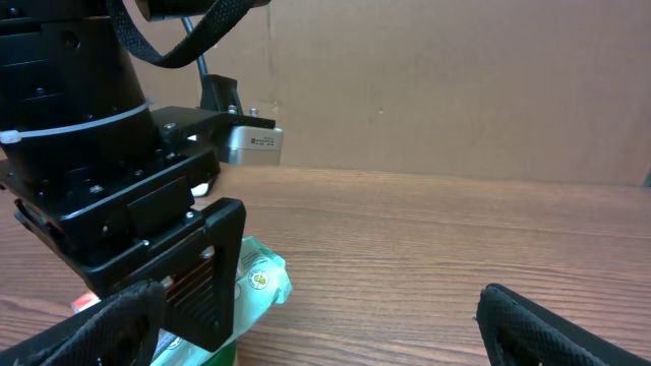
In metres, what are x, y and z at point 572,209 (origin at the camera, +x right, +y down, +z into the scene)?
(0.385, 0.044, 0.504)

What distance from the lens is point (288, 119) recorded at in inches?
23.99

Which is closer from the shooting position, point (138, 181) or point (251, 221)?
point (138, 181)

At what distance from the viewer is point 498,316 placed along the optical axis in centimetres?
8.5

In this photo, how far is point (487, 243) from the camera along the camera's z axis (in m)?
0.428

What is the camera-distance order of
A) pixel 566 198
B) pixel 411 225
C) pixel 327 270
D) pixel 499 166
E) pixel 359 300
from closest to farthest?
1. pixel 359 300
2. pixel 327 270
3. pixel 411 225
4. pixel 566 198
5. pixel 499 166

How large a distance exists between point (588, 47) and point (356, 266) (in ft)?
1.589

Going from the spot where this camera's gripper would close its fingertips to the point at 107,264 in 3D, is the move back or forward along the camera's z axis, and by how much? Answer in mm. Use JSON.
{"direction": "forward", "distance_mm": 24}

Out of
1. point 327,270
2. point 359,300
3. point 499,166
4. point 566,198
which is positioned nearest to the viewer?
point 359,300

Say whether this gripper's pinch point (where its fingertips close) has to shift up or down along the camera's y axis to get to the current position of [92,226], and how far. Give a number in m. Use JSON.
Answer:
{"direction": "up", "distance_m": 0.019}

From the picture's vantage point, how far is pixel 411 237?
43.9 centimetres

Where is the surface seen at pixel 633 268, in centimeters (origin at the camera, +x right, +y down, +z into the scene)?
(36.5, 10.3, 38.4)

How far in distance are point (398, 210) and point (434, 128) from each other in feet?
0.586

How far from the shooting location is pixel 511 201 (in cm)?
52.6

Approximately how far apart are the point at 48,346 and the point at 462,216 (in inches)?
19.65

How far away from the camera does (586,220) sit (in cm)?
48.0

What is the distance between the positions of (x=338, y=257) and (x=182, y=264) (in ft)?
0.899

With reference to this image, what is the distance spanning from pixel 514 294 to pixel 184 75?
63.9 centimetres

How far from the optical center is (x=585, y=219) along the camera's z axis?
0.480m

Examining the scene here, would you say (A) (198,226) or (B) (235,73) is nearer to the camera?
(A) (198,226)

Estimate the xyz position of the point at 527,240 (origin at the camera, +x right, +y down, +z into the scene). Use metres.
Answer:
(0.271, 0.078, 0.433)

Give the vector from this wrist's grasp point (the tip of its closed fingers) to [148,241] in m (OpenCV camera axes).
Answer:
(-0.071, -0.010, 0.039)

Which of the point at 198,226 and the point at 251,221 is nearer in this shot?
the point at 198,226

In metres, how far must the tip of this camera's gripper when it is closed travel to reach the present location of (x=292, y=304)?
0.257

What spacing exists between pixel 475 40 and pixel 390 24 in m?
0.135

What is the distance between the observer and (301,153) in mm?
634

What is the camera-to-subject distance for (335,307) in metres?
0.331
